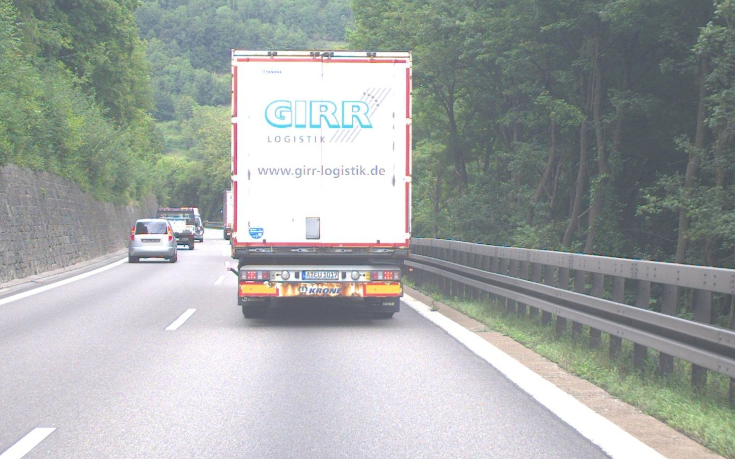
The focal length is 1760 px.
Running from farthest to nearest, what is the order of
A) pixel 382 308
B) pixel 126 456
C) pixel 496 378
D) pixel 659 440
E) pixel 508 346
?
pixel 382 308 > pixel 508 346 > pixel 496 378 > pixel 659 440 > pixel 126 456

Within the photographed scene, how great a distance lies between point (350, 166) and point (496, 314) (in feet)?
17.4

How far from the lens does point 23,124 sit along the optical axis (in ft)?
161

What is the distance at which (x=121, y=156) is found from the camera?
76852 millimetres

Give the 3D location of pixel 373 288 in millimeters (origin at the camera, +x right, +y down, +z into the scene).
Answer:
(88, 814, 24467)

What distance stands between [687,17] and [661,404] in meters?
21.4

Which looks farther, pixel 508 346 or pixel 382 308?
pixel 382 308

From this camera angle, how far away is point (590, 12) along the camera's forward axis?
1758 inches

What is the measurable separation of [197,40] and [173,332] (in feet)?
13.7

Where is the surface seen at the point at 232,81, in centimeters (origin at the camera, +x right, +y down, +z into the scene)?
(-185, -201, 2417)

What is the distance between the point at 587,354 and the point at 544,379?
2496 millimetres

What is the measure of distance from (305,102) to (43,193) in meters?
27.6

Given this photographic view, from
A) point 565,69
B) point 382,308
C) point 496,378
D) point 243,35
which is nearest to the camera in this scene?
point 496,378

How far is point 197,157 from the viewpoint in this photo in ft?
79.1

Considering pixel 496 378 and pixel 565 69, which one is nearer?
pixel 496 378

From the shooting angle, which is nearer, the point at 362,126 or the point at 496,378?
the point at 496,378

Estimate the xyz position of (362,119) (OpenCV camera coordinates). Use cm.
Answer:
(-7, -150, 2422)

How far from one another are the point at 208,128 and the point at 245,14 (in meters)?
1.64

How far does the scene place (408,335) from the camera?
24.5 meters

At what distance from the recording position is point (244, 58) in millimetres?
24053

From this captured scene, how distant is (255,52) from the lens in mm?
24210

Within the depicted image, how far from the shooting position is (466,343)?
2282cm

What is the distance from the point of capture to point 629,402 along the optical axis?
1523 centimetres
